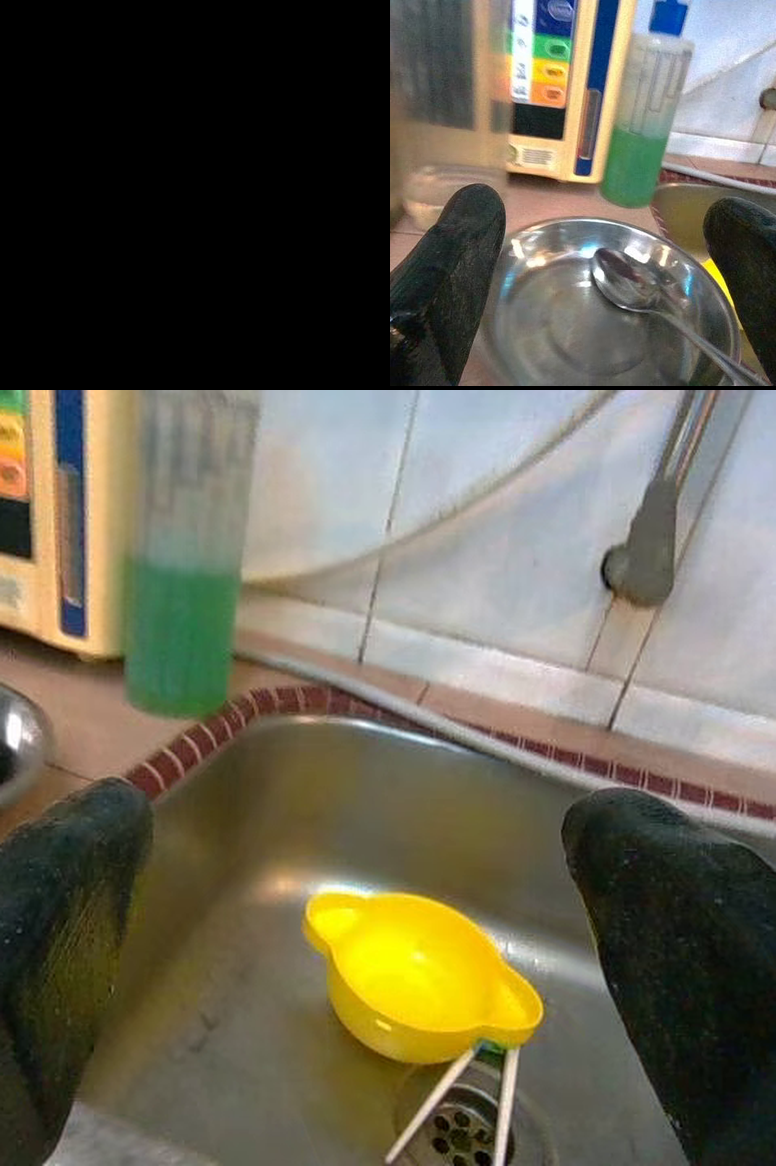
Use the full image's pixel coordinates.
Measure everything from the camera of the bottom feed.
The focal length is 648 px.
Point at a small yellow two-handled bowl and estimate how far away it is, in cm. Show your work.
Location: (419, 981)
Edge pixels: (327, 977), (528, 981)
Apparent size = √((528 - 327)² + (981 - 977)²) = 201 px
Actual size ≈ 11.4 cm
Distance = focal length × actual size / apparent size = 648 × 11.4 / 201 = 36.8 cm
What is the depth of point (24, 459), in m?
0.327
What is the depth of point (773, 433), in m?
0.371
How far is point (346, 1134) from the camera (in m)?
0.330
